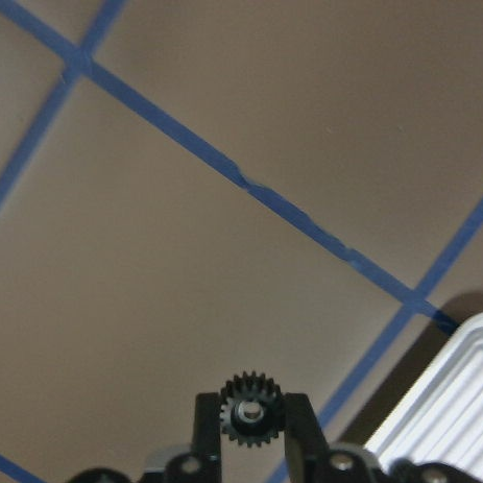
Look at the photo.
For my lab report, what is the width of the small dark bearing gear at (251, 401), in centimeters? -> About 1.9 cm
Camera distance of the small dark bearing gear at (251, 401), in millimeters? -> About 152 mm
